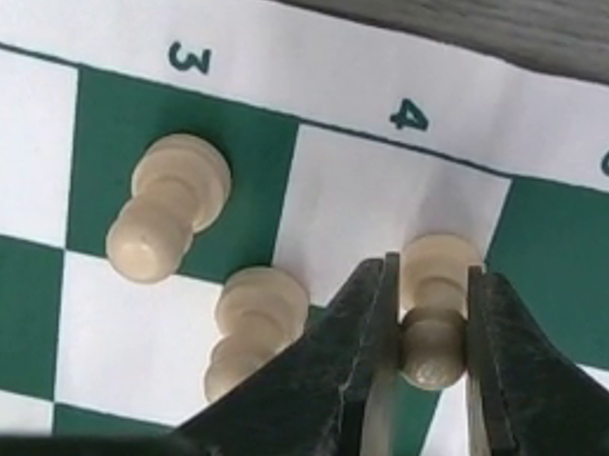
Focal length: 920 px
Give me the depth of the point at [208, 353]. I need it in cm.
18.3 cm, roughly.

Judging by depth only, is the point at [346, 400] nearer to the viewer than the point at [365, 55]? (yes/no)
yes

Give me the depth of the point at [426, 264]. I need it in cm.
Its depth is about 15.7 cm.

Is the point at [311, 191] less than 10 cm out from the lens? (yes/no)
no

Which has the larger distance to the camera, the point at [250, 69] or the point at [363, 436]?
My answer is the point at [250, 69].

